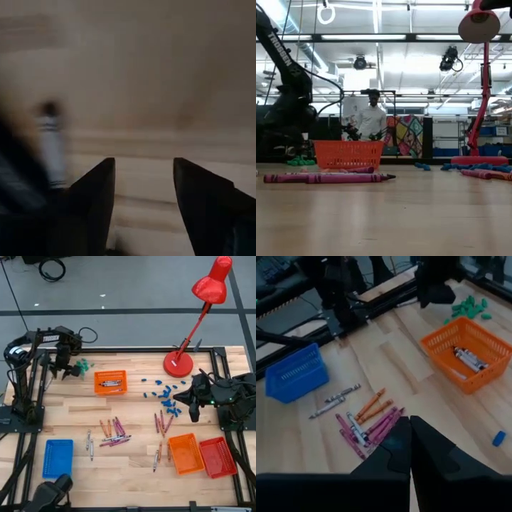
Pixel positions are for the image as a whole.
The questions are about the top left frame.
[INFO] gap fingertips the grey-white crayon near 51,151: 0.059m
